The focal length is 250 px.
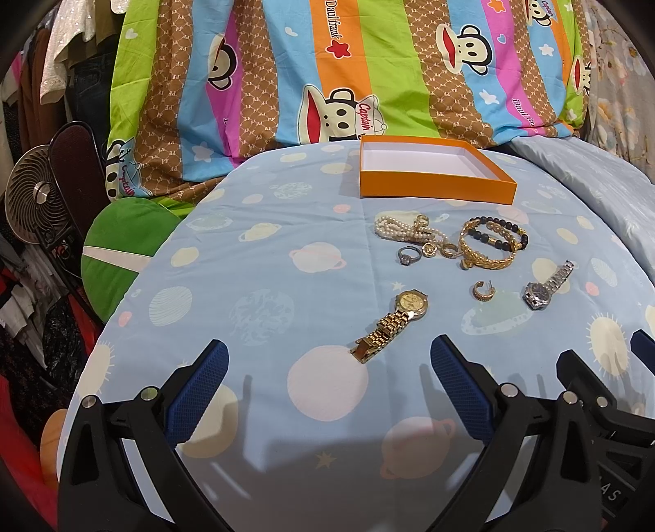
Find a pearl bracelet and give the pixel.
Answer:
(403, 230)

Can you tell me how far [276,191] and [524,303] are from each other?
31.4cm

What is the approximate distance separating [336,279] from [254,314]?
0.068 m

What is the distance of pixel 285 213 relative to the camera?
0.280 meters

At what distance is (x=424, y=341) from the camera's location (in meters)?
0.146

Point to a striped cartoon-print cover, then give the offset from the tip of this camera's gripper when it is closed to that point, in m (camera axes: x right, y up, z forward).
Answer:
(327, 69), offset (0.001, 0.519, 0.354)

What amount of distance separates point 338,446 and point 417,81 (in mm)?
715

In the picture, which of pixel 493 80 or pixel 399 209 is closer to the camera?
pixel 399 209

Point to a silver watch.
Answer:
(546, 288)

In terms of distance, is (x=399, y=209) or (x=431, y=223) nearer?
(x=431, y=223)

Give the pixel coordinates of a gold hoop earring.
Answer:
(483, 290)

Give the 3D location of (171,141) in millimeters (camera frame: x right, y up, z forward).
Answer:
(-383, 307, 478)

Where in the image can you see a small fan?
[35,204]

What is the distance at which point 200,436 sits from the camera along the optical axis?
10.9 cm

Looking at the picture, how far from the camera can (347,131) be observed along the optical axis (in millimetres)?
520

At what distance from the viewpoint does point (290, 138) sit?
54.4 centimetres

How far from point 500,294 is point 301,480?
0.603ft

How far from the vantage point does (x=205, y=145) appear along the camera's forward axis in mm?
549

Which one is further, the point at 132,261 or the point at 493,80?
the point at 493,80

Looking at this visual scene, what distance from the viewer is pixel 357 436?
0.356ft

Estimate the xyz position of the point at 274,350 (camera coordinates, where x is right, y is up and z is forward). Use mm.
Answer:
(-34, -54, 153)

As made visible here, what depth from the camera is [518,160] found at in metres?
0.403

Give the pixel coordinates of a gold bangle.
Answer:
[487, 249]
